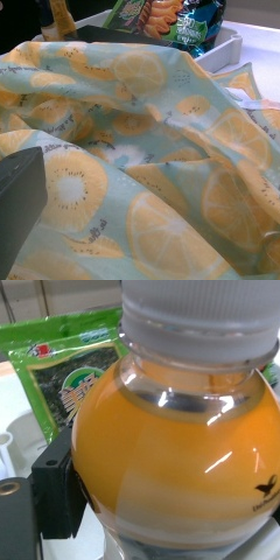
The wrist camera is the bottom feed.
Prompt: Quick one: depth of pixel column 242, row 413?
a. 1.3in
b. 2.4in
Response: b.

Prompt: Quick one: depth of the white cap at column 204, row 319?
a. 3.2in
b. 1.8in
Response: b.

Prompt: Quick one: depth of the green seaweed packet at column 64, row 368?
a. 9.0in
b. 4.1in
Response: a.

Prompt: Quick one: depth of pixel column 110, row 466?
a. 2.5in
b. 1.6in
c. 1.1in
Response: a.

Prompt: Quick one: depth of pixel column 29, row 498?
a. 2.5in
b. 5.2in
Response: a.

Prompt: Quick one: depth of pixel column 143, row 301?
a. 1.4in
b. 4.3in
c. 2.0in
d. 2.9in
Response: c.

